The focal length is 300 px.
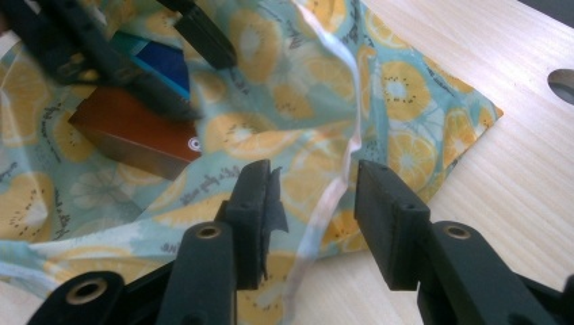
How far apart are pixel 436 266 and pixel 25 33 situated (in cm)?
20.4

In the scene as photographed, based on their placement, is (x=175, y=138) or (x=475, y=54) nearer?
(x=175, y=138)

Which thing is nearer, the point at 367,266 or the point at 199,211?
the point at 199,211

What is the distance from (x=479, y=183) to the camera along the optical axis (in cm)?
22.3

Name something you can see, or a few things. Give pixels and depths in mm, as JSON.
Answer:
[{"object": "box", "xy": [137, 132], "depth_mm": 191}]

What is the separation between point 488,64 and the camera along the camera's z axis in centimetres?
28.2

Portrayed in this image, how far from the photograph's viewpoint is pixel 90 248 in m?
0.117

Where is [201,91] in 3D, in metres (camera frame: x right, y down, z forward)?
(-0.058, -0.048, 0.198)

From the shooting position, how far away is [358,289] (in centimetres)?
18.8

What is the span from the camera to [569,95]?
26.4 centimetres

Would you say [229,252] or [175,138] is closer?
[229,252]

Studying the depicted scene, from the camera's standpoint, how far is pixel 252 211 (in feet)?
0.233

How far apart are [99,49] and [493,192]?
275 millimetres

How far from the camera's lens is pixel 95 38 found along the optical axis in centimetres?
15.4

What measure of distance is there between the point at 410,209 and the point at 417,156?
5.35 inches

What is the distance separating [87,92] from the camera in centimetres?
20.3

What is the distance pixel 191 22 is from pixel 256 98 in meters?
0.060

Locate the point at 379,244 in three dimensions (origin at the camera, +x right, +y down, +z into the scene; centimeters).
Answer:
(2.6, 2.3, 8.1)
